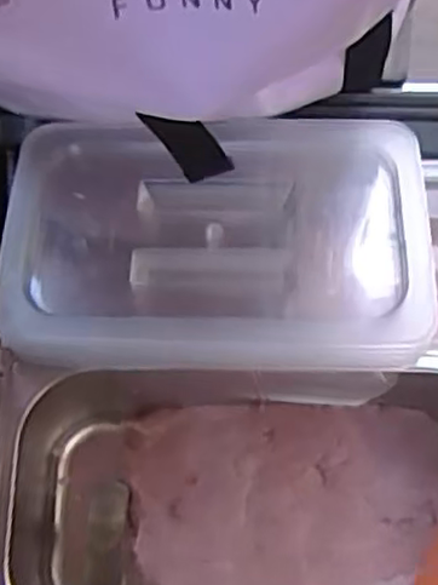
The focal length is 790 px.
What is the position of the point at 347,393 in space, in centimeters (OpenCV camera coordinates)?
(9.0, 6.9, 56.1)

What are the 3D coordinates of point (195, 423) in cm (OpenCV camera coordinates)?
(-1.7, 9.1, 56.4)

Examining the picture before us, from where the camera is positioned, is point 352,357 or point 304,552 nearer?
point 352,357

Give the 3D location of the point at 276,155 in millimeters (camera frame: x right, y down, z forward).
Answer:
(40, -95, 540)

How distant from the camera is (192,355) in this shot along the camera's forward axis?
494 mm

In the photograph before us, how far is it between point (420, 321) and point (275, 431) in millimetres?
147

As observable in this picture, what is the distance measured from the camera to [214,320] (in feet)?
1.659

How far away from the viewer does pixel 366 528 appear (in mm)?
540

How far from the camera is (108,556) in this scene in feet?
1.789

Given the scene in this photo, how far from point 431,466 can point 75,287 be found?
0.909 feet

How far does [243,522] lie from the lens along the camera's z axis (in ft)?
1.773

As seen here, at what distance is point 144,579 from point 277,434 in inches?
5.10

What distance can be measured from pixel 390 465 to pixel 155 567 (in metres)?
0.173

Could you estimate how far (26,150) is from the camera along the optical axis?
0.526 meters

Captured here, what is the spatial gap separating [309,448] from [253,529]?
0.066m

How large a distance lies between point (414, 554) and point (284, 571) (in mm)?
88

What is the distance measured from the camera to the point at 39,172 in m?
0.518

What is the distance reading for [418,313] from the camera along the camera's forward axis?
0.470m

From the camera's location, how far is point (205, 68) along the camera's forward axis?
11.66 inches
